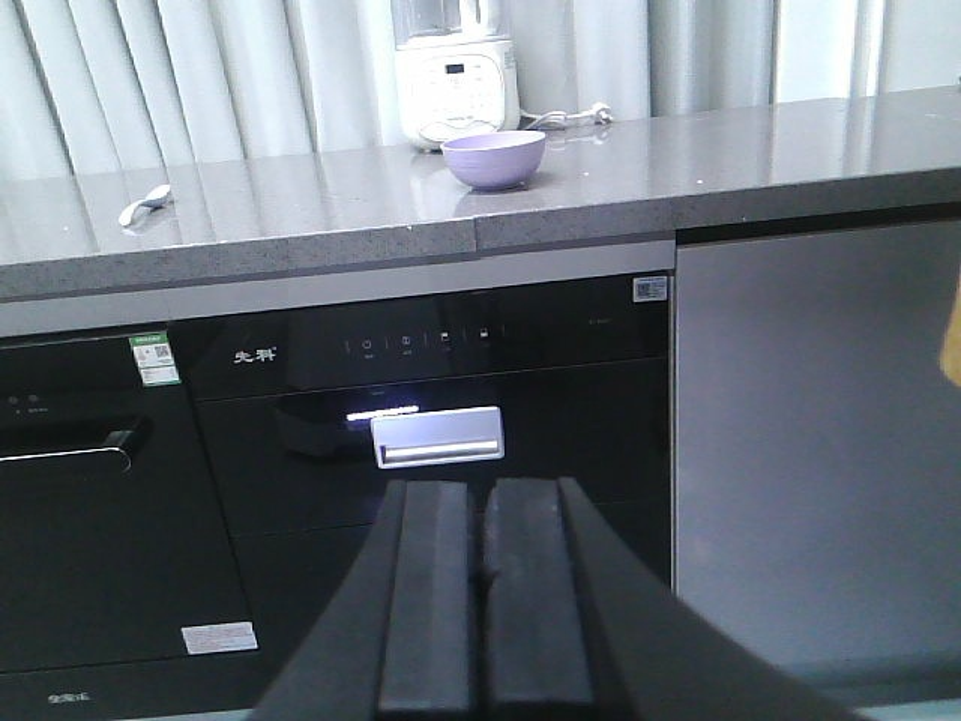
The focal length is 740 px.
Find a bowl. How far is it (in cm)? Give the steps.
Pixel: (494, 158)
Edge pixels: (445, 160), (541, 160)
Size in the image = 541 - 445 = 96 px
Actual size ~ 11.9 cm
Distance = focal length * actual size / size in the image = 740 * 11.9 / 96 = 91.7 cm
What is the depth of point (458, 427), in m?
0.95
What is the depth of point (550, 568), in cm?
8.8
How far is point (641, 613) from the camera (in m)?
0.08
